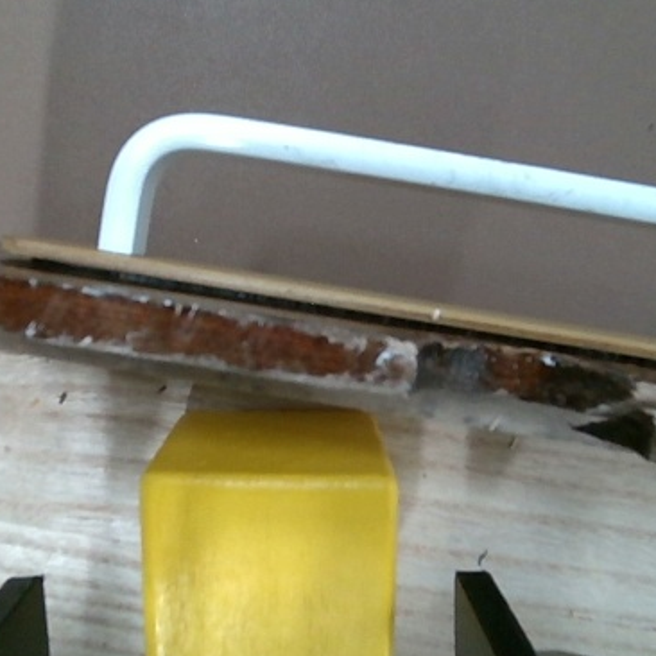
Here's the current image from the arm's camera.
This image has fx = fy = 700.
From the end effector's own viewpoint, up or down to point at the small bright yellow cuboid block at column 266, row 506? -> Up
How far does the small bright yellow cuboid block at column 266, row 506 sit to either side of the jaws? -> 0.2 in right
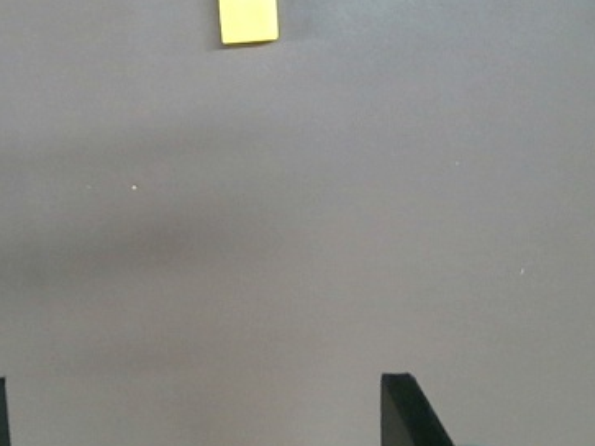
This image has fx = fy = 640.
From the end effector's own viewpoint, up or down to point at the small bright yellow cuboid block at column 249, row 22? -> Up
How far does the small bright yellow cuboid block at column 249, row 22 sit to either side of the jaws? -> 1.0 in right
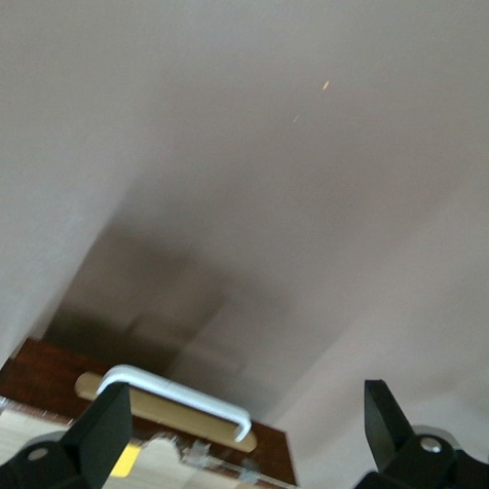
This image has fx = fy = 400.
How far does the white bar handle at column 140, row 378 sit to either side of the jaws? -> 4.5 in left
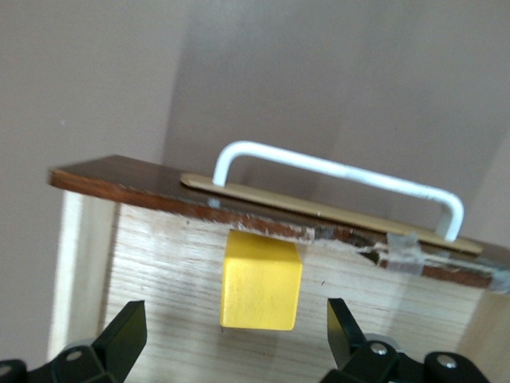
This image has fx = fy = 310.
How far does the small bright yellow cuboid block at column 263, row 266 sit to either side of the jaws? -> 0.6 in right
